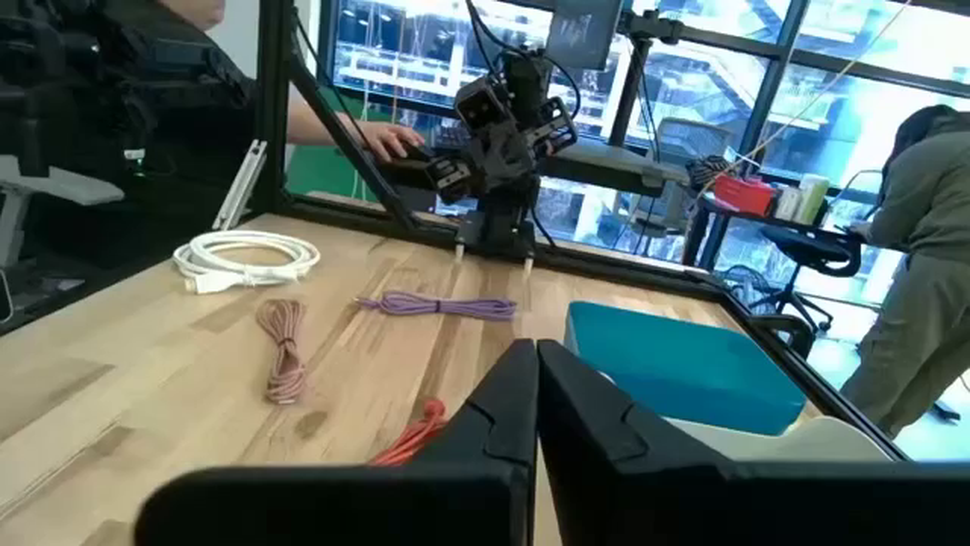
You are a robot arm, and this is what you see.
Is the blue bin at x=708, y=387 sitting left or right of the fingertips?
From what I can see, right.
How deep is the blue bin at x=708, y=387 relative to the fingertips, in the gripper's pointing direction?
Close to 22.4 centimeters.
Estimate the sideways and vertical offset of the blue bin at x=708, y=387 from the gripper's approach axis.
Shift 15.2 centimeters to the right and 15.7 centimeters down.
